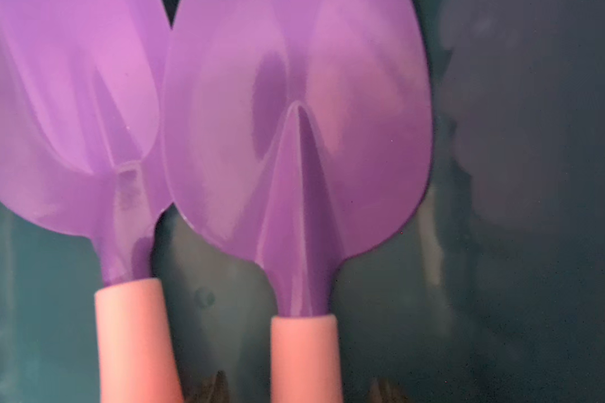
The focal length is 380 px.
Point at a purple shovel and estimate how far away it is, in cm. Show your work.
Pixel: (299, 102)
Edge pixels: (168, 176), (427, 176)
Apparent size = 427 - 168 = 259 px
Physical size ≈ 7.0 cm
Depth = focal length * physical size / apparent size = 380 * 7.0 / 259 = 10.3 cm
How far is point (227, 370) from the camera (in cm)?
10.7
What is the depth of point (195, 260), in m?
0.11
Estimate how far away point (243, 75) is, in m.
0.10
